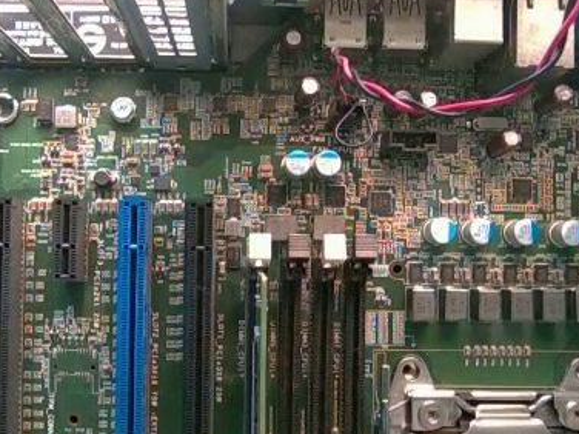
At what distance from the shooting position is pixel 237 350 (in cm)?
19.2

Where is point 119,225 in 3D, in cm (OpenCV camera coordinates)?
(-5.2, 0.3, 18.3)

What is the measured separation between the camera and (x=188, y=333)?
7.36 inches

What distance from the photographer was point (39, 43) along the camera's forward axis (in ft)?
0.58

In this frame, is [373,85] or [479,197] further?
[479,197]

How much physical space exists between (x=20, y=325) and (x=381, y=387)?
11.6cm

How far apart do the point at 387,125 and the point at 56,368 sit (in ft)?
0.43

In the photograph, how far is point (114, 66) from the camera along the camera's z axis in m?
0.19

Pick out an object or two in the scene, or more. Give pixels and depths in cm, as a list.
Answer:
- motherboard (60, 368): 18.6 cm

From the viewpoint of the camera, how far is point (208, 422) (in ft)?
0.61

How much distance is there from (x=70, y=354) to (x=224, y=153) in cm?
8.1

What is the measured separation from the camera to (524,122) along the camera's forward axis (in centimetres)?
20.5

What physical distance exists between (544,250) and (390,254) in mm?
50

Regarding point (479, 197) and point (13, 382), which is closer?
point (13, 382)

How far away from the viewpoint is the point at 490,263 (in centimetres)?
20.0

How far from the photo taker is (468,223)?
0.20m

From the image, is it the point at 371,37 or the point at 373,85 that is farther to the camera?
the point at 371,37

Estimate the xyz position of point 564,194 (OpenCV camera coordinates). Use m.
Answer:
(0.089, -0.007, 0.204)
